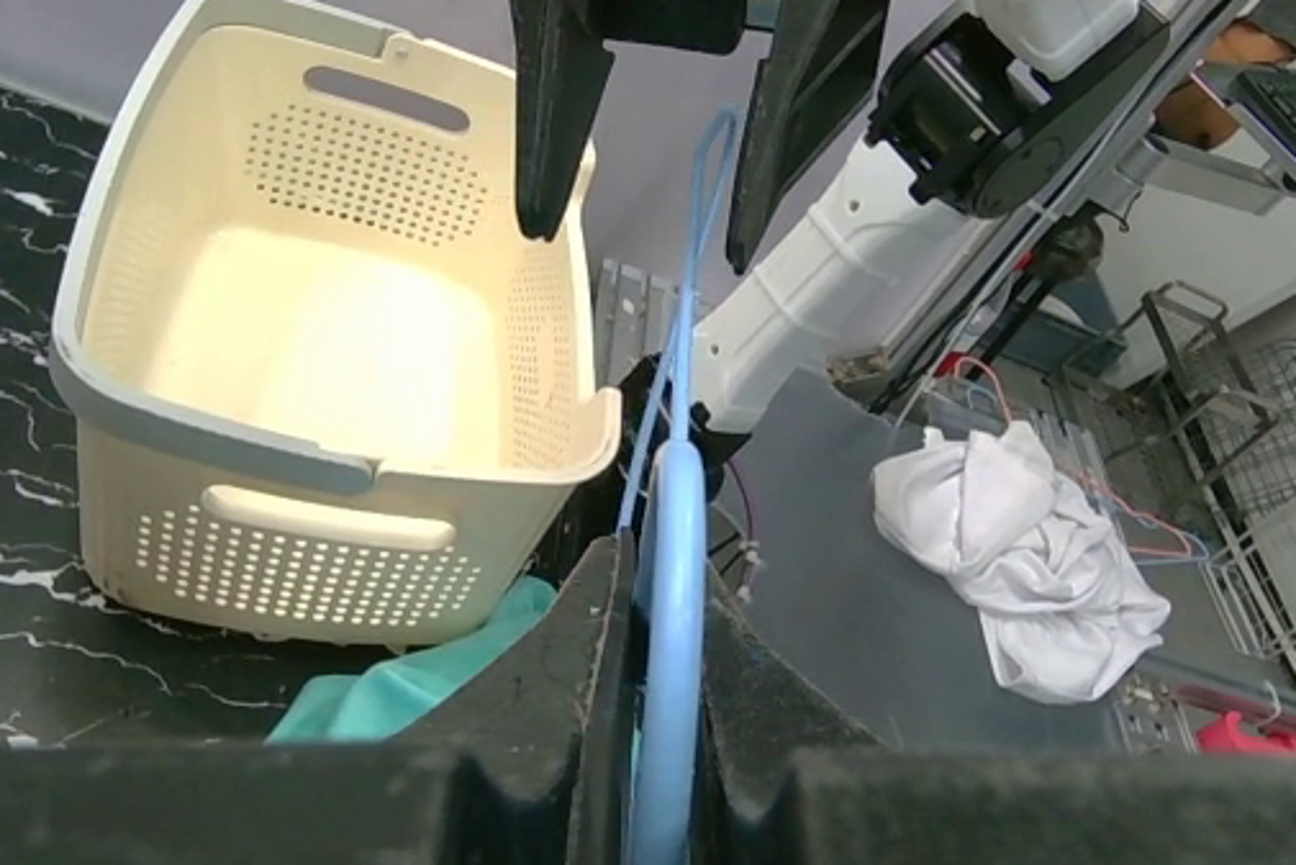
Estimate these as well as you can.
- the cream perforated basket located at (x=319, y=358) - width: 0.26 m
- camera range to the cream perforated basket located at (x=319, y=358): 0.71 m
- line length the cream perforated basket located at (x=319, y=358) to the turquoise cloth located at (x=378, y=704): 0.31 m
